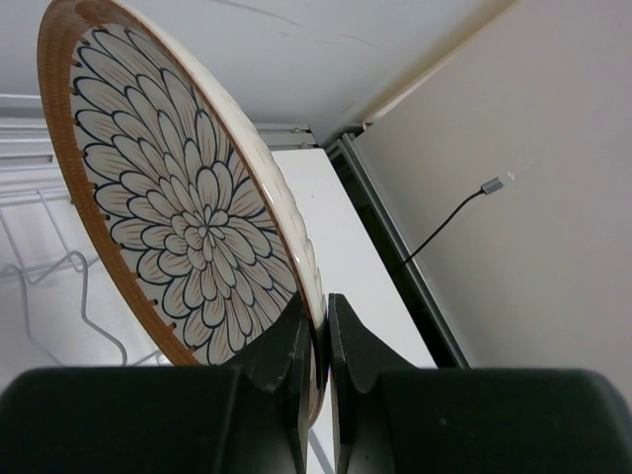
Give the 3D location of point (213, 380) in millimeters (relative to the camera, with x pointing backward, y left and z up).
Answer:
(-38, 11, -14)

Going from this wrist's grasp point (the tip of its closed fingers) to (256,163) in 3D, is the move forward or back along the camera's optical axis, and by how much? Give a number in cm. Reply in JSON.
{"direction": "back", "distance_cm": 4.1}

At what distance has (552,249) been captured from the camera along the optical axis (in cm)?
67.6

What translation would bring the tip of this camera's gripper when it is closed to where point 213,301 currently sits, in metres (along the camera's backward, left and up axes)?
(-0.070, 0.059, -0.012)

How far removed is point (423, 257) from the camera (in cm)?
82.8

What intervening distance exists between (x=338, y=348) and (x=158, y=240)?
0.544ft

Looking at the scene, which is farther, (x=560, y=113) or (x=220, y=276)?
(x=560, y=113)

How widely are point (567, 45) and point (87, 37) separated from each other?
69.0cm

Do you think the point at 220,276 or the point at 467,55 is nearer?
the point at 220,276

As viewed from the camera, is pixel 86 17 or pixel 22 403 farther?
pixel 86 17

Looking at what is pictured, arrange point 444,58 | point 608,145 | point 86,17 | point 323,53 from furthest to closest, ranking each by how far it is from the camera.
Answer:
point 444,58, point 608,145, point 323,53, point 86,17

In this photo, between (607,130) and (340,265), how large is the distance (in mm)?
463

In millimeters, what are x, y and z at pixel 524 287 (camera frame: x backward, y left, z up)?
(-717, -375, -86)

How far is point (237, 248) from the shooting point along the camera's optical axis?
193mm

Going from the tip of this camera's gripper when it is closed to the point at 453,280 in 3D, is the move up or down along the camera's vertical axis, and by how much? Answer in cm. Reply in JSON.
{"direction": "down", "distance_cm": 5.9}

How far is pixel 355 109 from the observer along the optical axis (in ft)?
2.613

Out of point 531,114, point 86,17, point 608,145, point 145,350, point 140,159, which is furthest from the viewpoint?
point 531,114

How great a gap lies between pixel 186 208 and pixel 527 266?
678 millimetres

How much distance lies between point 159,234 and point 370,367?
18.0cm

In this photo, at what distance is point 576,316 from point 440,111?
1.458ft

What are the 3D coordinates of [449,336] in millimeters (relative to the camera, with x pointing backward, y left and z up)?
(-816, -267, -199)

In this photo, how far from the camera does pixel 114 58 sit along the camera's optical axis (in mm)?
164

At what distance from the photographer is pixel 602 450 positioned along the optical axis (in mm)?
29

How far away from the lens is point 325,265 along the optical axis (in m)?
0.536

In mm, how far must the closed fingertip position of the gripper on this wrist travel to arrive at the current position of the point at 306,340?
47

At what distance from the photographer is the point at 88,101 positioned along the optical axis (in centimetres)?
18.4

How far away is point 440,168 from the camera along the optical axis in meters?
0.764
